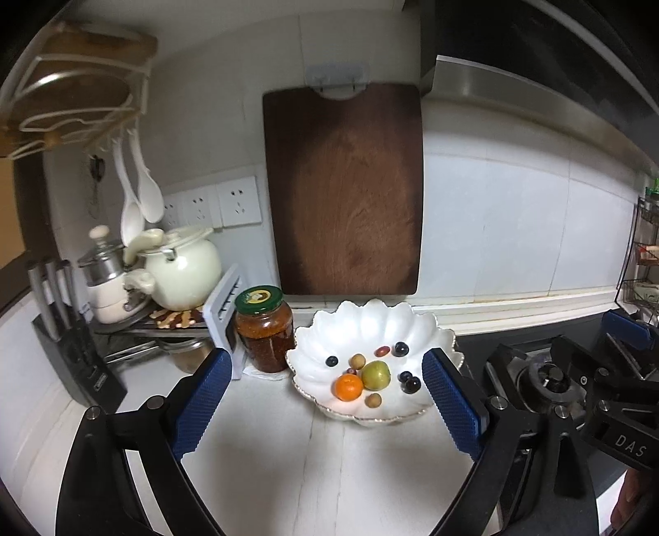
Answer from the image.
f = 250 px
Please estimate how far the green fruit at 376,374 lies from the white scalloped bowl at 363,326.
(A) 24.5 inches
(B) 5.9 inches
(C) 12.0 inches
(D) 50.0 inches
(B) 5.9 inches
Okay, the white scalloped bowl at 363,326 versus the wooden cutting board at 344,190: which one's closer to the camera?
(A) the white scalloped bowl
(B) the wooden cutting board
(B) the wooden cutting board
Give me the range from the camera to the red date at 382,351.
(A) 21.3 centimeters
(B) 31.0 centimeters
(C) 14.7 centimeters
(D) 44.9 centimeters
(D) 44.9 centimeters
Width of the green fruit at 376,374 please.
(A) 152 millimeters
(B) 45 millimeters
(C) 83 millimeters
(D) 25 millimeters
(B) 45 millimeters
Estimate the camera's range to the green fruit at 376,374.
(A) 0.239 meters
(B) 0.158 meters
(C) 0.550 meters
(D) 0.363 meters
(D) 0.363 meters
